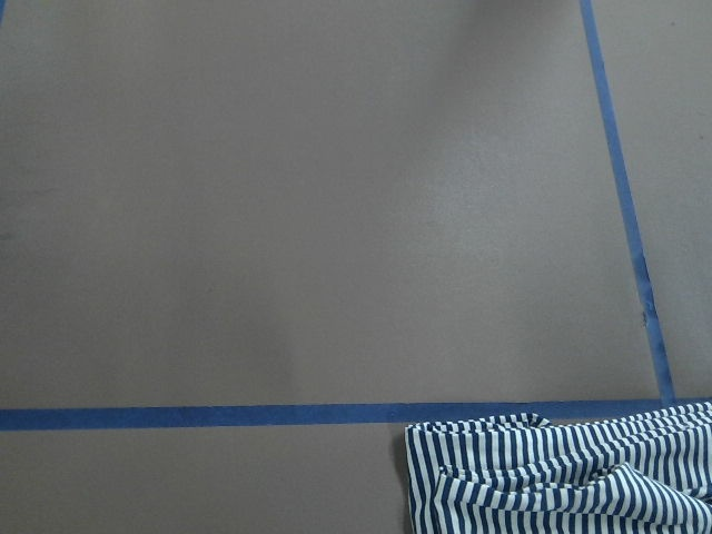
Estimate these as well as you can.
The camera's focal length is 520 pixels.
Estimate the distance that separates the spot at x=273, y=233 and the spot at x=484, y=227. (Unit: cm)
12.9
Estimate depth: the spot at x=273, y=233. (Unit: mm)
295
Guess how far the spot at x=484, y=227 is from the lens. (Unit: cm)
31.9
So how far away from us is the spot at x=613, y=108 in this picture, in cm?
36.5
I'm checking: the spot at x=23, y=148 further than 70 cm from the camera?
No.
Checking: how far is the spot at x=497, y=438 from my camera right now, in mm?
267
